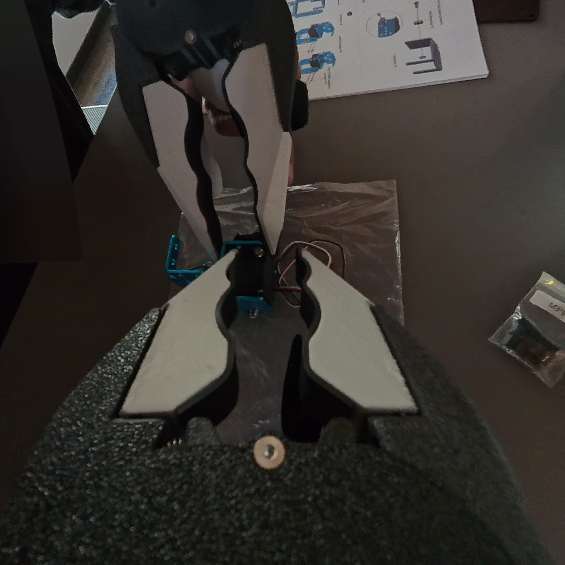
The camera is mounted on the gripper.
* **the spot at pixel (385, 319) or the spot at pixel (486, 172) in front:** the spot at pixel (385, 319)
* **farther from lens, the spot at pixel (425, 164) or the spot at pixel (208, 168):** the spot at pixel (425, 164)
* **camera range to the spot at pixel (395, 355):** 77 millimetres
* **lens-to-spot at pixel (527, 458) distance:** 159 millimetres
* **the spot at pixel (233, 100) camera distance:** 135 millimetres
* **3D dist the spot at pixel (527, 458) to the spot at pixel (233, 100):** 252 millimetres
